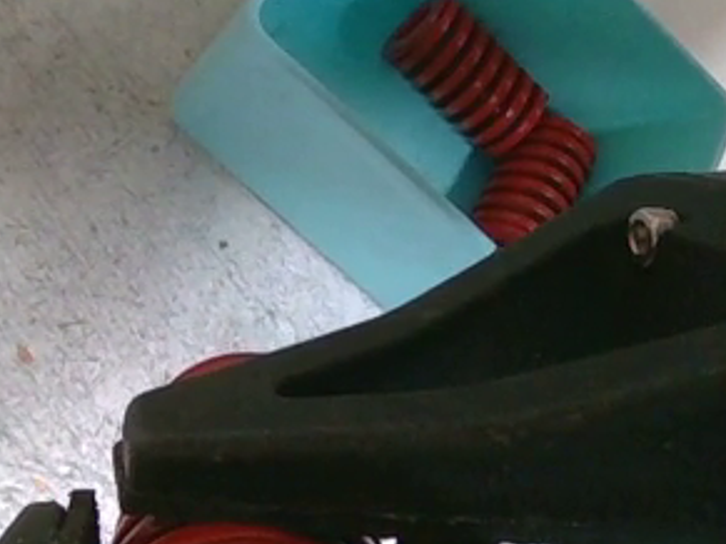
[request] distance from camera to the spot at column 96, row 121 (centimetres)? Tell me briefly.
[reply] Estimated at 27.3 cm.
[request] Does the spot at column 295, row 430 fall at a range of less than 20 cm from the camera?
[reply] yes
[request] How far is the spot at column 18, row 165 from where the picture was taken (centimetres)? Tell me briefly.
[reply] The spot at column 18, row 165 sits about 25.8 cm away.
[request] From the camera's point of view, which is nearer: the spot at column 467, row 108 or the spot at column 125, row 303? Tell me briefly.
[reply] the spot at column 125, row 303
